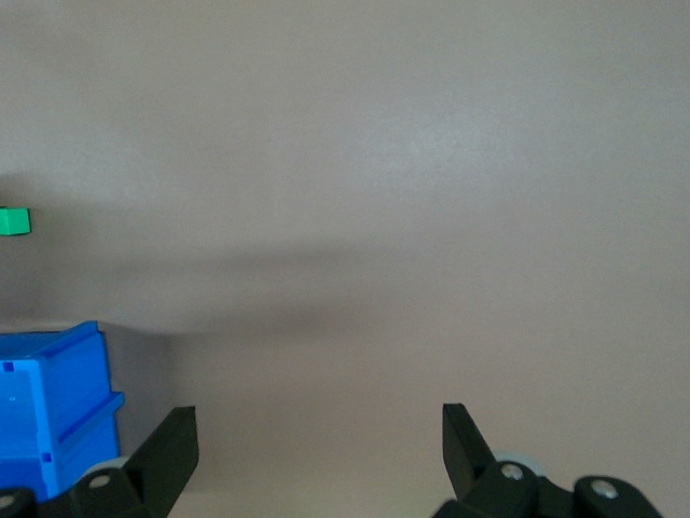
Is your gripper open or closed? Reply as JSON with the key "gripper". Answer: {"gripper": "open"}
please estimate depth for the green cube at pixel column 14, row 220
In cm, please. Answer: 58.5
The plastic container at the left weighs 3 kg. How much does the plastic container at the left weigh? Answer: 3 kg
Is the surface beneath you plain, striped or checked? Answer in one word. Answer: Plain
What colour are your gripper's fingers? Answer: Your gripper's fingers are black.
